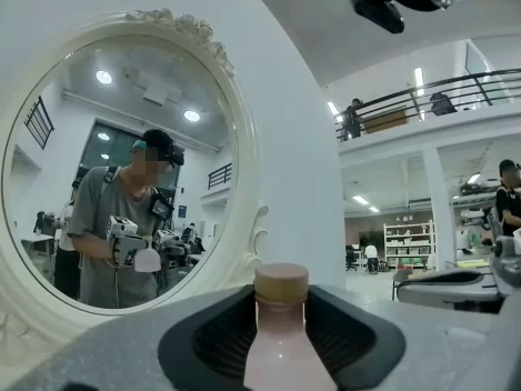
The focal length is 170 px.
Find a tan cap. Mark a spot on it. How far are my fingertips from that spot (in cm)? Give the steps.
Where the fingertips would meet: at (292, 281), depth: about 11.0 cm
Tan cap: at (281, 283), depth: about 9.6 cm
Ahead = object depth - fingertip depth = 9.6 - 11.0 = -1.4 cm
Right of the fingertips: about -0.7 cm
Down from the fingertips: about -0.5 cm
Distance = sqrt(ahead^2 + right^2 + down^2) = sqrt((-1.4)^2 + (-0.7)^2 + (-0.5)^2) = 1.6 cm
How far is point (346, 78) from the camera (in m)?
3.74
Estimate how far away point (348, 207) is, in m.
5.07
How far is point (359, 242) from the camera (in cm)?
557.2
